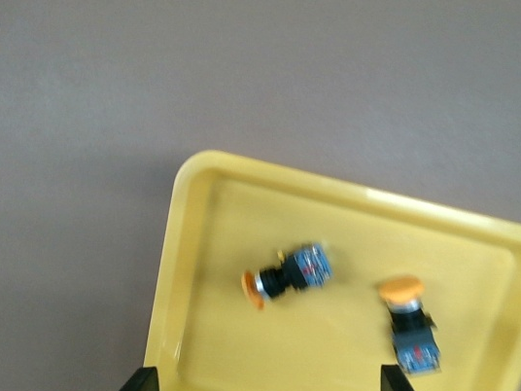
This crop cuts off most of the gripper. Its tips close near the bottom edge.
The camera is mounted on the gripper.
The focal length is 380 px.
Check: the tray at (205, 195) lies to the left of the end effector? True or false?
True
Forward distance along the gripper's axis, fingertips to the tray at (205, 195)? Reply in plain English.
Looks like 19.6 centimetres.
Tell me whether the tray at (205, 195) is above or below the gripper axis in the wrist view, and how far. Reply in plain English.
Just 7.5 centimetres up.
